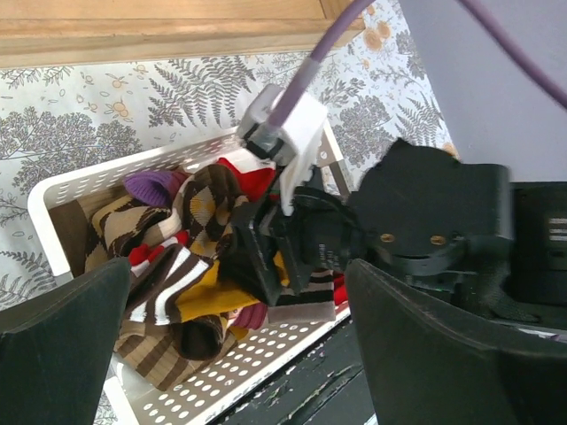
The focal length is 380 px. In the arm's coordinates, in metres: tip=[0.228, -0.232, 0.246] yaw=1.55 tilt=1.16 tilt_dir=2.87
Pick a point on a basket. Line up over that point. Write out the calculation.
Basket: at (188, 406)
Where the gripper would land: (143, 279)
Error right in the image ≈ 0.055 m
Error up in the image ≈ -0.099 m
Image right, in the arm's axes = (cos(yaw), sin(yaw)) = (cos(1.55), sin(1.55)) = (0.021, 1.000)
Image up, in the arm's axes = (-sin(yaw), cos(yaw)) = (-1.000, 0.021)
Move = error right * image right + error up * image up = 0.055 * (0.021, 1.000) + (-0.099) * (-1.000, 0.021) = (0.100, 0.053) m
Goal = tip + move = (0.228, -0.232) + (0.100, 0.053) = (0.328, -0.179) m
Length of the move = sqrt(0.100^2 + 0.053^2) = 0.113 m
Lined up already (within 0.02 m)? 0.113 >= 0.02, so no
